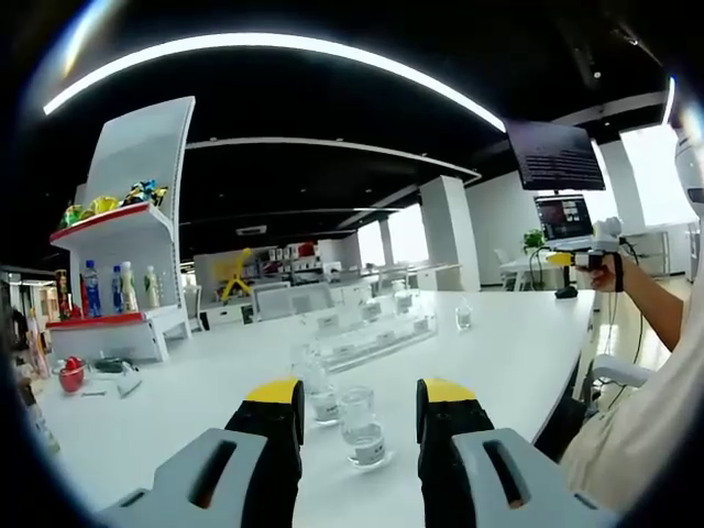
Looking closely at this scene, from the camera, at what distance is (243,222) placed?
5.22m

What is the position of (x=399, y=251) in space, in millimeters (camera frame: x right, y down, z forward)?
(979, -416, 5579)

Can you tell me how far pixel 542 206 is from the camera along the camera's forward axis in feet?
2.67

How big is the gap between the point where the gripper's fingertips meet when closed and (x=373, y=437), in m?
0.13

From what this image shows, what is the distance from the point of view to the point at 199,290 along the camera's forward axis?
1745 millimetres

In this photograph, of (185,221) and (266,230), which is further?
(266,230)

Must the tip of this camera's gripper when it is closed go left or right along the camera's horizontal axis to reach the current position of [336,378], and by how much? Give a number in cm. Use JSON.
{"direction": "left", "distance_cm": 4.4}

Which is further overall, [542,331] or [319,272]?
[319,272]

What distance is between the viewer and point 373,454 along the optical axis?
0.18 m

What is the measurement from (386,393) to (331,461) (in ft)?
0.55

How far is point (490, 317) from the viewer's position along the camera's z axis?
0.62m

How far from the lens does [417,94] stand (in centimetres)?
218.4

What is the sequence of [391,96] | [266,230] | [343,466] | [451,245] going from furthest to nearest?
[266,230] → [451,245] → [391,96] → [343,466]

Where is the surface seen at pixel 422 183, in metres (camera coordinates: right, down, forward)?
(1.455, -1.955, 4.947)

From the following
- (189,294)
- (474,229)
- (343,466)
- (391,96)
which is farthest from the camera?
(474,229)

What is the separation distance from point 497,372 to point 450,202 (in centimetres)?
461.5

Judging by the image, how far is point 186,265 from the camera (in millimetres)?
5032

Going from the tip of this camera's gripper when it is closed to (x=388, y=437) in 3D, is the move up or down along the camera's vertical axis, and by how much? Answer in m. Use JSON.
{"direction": "down", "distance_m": 0.157}

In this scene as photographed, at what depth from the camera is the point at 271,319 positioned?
1215 mm

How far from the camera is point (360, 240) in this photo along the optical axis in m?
5.83

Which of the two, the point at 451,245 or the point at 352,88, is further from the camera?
the point at 451,245

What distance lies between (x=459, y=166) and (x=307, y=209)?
358.3cm

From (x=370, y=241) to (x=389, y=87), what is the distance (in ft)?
12.88

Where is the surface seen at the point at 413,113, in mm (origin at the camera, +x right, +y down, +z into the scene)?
(725, -2089, 2585)

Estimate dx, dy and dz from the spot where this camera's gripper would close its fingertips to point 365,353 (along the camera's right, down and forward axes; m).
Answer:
(0.017, 0.139, 0.372)

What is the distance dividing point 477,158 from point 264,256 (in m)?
5.51

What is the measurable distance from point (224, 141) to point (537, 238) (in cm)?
397.1
